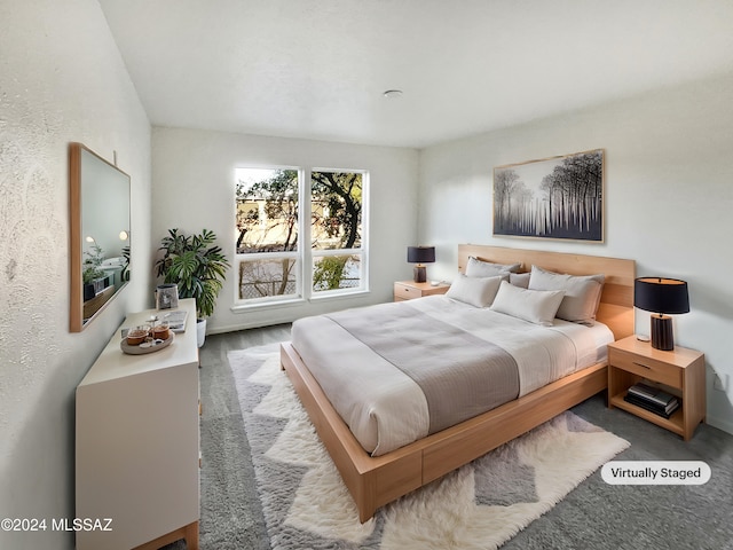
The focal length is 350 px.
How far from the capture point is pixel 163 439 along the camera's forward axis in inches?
58.4

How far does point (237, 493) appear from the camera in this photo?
1.92 metres

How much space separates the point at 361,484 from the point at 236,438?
112 centimetres

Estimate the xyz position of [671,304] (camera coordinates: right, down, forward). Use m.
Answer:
(2.10, 0.20, 2.43)

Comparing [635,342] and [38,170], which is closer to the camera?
[38,170]

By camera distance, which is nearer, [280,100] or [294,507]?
[294,507]

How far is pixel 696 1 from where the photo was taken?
167 centimetres

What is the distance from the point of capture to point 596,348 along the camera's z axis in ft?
9.37

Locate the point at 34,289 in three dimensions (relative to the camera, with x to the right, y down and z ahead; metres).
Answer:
(-1.03, 0.04, 1.10)

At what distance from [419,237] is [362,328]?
3095mm

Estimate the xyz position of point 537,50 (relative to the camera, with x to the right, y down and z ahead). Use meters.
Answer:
(1.05, -1.38, 2.17)

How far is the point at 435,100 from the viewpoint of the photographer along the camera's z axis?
312 cm

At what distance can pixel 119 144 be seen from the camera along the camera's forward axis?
233cm

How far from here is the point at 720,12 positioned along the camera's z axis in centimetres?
174

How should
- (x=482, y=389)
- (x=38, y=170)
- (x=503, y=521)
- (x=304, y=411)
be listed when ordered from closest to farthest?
(x=38, y=170) < (x=503, y=521) < (x=482, y=389) < (x=304, y=411)

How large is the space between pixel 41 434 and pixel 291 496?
1.19 meters

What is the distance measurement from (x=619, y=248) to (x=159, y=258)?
4.74 metres

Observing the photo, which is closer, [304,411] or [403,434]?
[403,434]

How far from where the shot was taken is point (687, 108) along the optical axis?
2.62 meters

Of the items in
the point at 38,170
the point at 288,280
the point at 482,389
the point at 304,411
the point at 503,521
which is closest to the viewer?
the point at 38,170

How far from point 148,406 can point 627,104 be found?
398 centimetres

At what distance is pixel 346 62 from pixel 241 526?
2748 millimetres

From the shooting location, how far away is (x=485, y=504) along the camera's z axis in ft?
5.98
